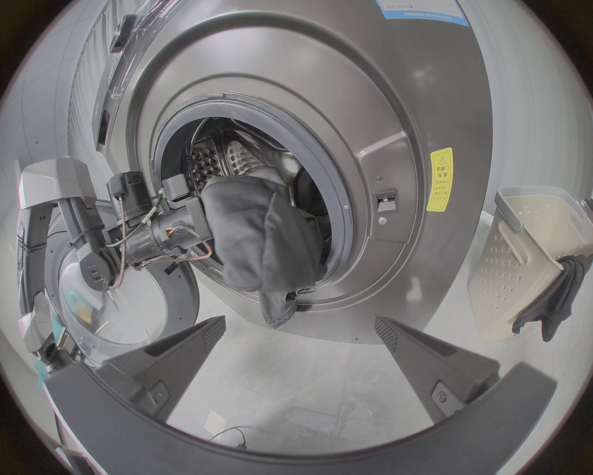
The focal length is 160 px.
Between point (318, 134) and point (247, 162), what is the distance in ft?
1.36

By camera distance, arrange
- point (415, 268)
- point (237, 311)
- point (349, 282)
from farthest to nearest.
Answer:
point (237, 311), point (349, 282), point (415, 268)

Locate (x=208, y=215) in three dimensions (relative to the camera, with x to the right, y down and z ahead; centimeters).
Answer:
(-9.3, -2.4, 15.4)

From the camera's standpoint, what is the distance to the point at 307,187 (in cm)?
44.9

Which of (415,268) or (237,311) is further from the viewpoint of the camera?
(237,311)

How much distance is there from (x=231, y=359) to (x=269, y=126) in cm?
71.0

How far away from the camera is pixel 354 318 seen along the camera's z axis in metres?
0.29

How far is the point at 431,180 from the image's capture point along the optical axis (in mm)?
99

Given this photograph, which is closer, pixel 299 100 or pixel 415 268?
pixel 299 100

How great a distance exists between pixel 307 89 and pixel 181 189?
0.18 metres

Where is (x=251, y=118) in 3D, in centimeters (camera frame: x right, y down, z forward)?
(-3.8, -9.9, 11.2)

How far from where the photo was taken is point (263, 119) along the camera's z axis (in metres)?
0.11

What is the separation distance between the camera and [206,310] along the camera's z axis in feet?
2.41

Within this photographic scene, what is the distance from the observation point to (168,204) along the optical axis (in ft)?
0.57

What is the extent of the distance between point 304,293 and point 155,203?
283 mm

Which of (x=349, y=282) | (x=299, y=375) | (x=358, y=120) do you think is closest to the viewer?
(x=358, y=120)

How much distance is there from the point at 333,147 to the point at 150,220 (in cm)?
22.8

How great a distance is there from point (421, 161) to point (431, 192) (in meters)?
0.03

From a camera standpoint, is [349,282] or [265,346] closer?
[349,282]

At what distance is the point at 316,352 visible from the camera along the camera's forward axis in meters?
0.43

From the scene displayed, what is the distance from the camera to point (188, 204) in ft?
0.51

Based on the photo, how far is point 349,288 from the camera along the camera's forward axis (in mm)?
235

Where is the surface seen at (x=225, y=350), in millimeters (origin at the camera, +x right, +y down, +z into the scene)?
(-288, 454, 530)
